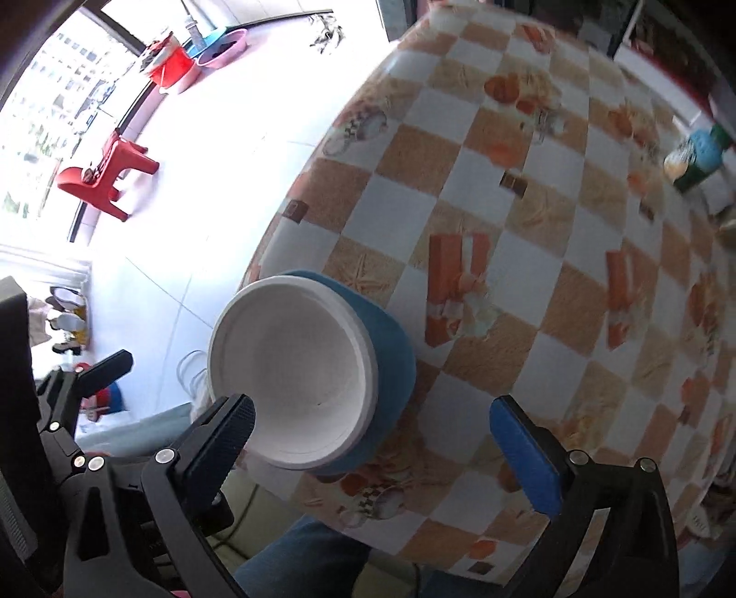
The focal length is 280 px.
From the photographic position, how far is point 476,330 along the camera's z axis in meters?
0.228

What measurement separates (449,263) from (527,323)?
0.285ft

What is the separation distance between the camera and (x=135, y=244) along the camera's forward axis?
1.079 metres

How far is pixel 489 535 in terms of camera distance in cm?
20.9

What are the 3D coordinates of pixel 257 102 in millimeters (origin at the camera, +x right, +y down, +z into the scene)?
(-524, -998, 991)

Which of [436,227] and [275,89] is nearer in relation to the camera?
[436,227]

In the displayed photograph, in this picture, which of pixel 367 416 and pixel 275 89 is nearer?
pixel 367 416

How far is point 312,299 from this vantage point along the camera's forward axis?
19.0 cm

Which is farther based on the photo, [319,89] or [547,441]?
[319,89]

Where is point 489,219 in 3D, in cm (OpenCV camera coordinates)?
(10.8, -8.4, 22.9)

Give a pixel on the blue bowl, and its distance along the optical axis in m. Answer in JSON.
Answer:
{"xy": [390, 350], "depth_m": 0.192}

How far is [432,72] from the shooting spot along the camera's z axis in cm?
24.1

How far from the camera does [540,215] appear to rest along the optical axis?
8.66 inches

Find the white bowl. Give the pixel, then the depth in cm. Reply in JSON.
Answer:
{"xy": [294, 367], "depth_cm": 22.8}

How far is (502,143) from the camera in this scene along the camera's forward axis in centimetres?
22.9

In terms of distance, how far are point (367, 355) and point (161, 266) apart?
4.192ft

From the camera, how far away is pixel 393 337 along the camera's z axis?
19.5 cm

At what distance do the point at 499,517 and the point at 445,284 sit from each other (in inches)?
9.45

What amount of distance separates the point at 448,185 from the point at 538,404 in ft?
0.708
